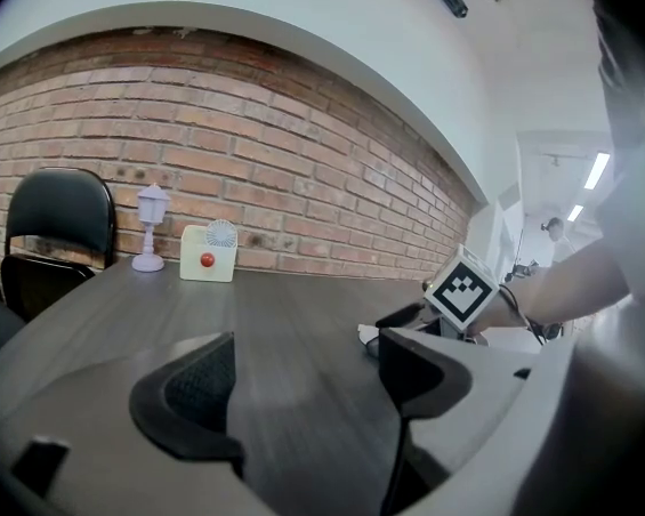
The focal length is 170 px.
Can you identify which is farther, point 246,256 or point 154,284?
point 246,256

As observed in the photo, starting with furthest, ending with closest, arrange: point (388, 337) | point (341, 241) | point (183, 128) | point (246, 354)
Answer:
point (341, 241) → point (183, 128) → point (246, 354) → point (388, 337)

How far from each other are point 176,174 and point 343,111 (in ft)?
1.81

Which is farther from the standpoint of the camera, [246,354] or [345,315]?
[345,315]

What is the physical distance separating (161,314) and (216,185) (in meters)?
0.33

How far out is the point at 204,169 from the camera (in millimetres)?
349

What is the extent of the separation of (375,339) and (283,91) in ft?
2.15

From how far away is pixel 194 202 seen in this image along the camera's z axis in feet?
1.18

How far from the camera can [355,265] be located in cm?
66.3

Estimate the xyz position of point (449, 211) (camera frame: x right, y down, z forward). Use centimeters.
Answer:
(81.5, -28.7, 95.5)

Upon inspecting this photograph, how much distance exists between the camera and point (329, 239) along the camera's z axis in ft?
1.89

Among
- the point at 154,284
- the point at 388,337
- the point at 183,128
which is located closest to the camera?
the point at 388,337

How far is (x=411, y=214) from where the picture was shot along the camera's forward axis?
0.76m

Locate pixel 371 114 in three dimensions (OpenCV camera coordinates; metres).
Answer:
(0.196, -0.543, 0.529)

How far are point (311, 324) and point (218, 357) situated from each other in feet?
0.79

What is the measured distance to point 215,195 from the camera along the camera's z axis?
380 millimetres

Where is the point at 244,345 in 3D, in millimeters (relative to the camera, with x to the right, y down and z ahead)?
(-99, 115, 199)

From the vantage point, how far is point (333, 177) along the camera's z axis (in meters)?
0.53

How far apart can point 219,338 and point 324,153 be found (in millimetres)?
563

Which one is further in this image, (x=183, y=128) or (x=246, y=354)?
(x=183, y=128)

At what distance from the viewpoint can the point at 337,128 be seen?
0.49 metres

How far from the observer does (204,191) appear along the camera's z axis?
14.34 inches

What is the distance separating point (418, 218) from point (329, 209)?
0.52 meters
